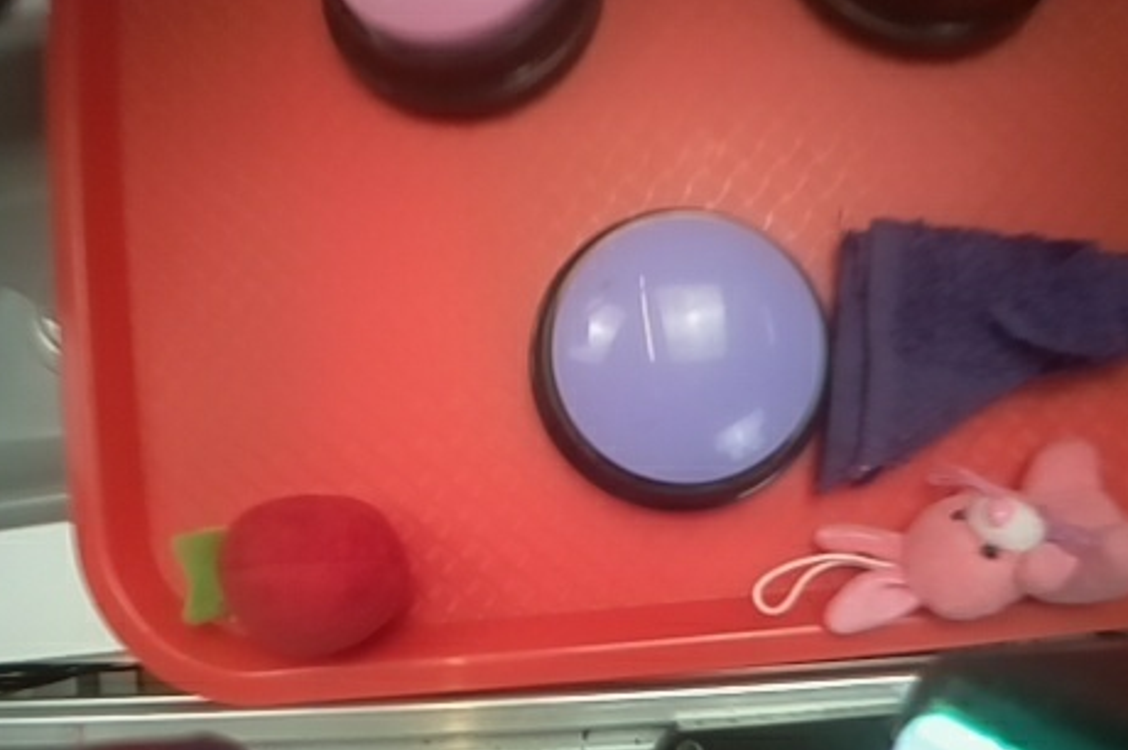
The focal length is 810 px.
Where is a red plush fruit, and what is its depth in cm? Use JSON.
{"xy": [310, 572], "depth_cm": 20.2}
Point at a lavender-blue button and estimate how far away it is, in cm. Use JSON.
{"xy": [680, 327], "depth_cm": 20.8}
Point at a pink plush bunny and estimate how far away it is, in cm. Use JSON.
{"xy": [1053, 540], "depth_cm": 20.4}
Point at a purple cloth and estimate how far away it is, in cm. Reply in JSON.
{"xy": [955, 314], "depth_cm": 22.2}
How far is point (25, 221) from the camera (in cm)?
25.4
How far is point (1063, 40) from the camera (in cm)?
23.8
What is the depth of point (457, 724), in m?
0.23
